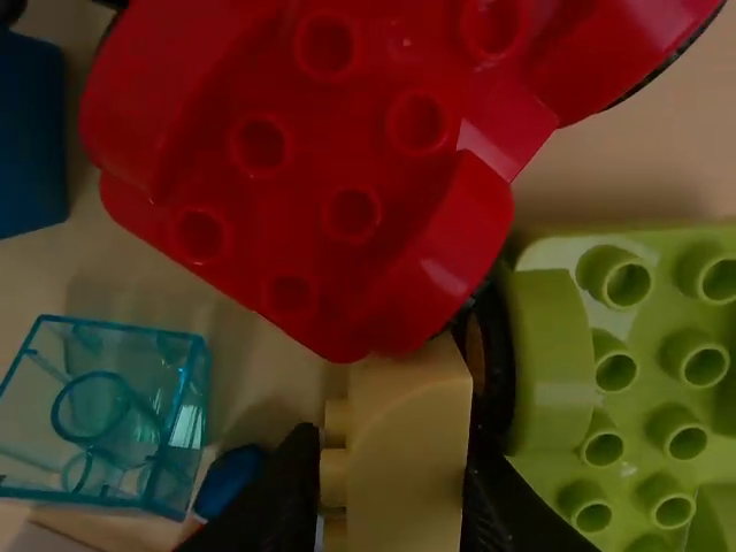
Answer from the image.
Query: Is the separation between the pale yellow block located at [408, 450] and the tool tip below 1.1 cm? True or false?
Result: false
